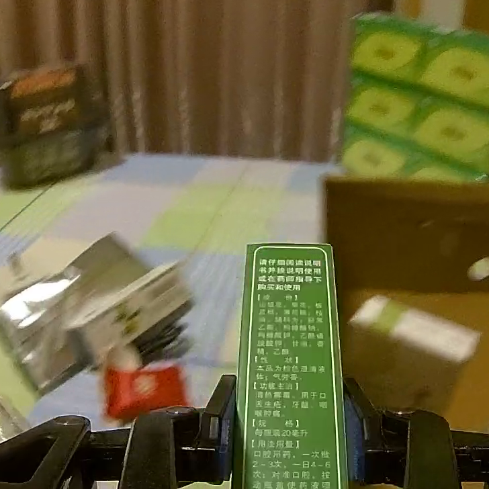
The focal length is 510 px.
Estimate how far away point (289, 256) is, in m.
0.163
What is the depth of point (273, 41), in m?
1.473
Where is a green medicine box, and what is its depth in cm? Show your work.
Position in the image: (289, 381)
Opposite edges: (236, 385), (344, 387)
Span in pixels = sqrt((344 - 236)^2 + (387 - 385)^2) = 108 px
Real span ≈ 2.8 cm
Distance = focal length * real span / span in pixels = 510 * 2.8 / 108 = 13.2 cm
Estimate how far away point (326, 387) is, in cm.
13.0
